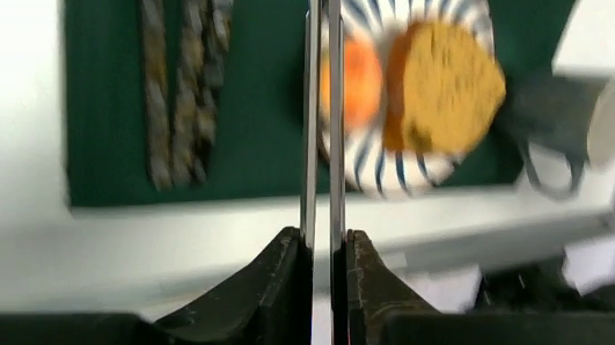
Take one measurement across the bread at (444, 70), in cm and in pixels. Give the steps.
Real span ≈ 9.6 cm
Endpoints: (443, 152), (446, 23)
Apparent span = √((446 − 443)² + (152 − 23)²) = 129 px
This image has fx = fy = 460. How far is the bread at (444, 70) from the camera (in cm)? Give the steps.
Distance from the camera = focal length × real span ÷ apparent span = 460 × 9.6 ÷ 129 = 34.2 cm
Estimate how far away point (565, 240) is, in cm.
66.0
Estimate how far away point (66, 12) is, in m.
0.236
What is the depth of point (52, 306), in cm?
28.4
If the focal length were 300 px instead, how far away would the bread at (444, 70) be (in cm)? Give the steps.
Distance from the camera = focal length × real span ÷ apparent span = 300 × 9.6 ÷ 129 = 22.3 cm
